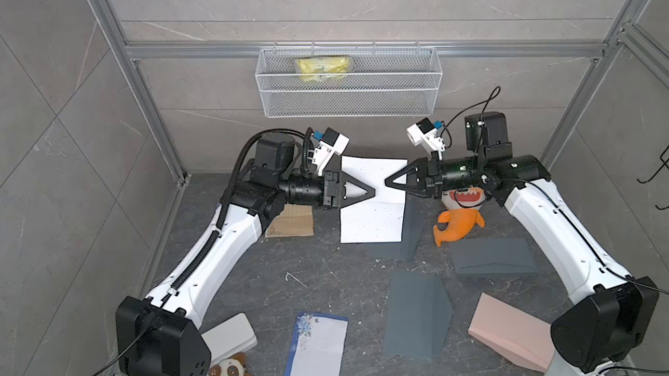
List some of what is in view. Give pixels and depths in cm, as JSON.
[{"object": "white wire mesh basket", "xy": [319, 81], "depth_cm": 90.7}, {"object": "yellow packet in basket", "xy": [328, 70], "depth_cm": 85.5}]
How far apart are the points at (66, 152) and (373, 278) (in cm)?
74.4
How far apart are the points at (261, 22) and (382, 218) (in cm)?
55.8
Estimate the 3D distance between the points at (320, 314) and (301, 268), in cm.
13.8
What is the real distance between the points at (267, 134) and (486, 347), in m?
0.676
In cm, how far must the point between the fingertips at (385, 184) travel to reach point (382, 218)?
6.5
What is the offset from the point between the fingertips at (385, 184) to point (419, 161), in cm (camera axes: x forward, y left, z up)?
-2.7, -5.9, 4.1
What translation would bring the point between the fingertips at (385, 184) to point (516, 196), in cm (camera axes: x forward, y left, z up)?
-14.7, -17.8, -2.6
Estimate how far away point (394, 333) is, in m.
0.895
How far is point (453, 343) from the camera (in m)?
0.884
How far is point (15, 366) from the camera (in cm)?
65.3
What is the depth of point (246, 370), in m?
0.833
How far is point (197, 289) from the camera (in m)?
0.470
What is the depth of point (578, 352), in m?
0.492
